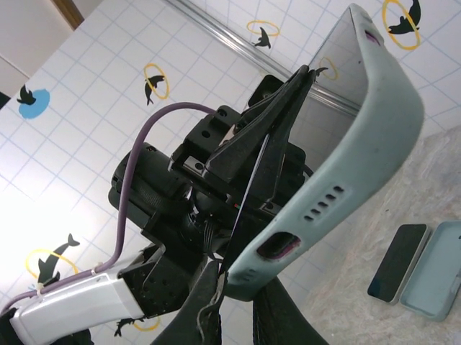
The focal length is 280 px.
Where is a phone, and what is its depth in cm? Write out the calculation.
Location: (399, 261)
Opposite edges: (380, 299), (417, 224)
Apparent span = sqrt((417 - 380)^2 + (299 - 224)^2) = 84 px
Physical span ≈ 14.3 cm
Distance = focal length * physical span / apparent span = 280 * 14.3 / 84 = 47.7 cm
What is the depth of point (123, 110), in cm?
78.4
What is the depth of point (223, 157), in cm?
17.7
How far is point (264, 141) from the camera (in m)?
0.166
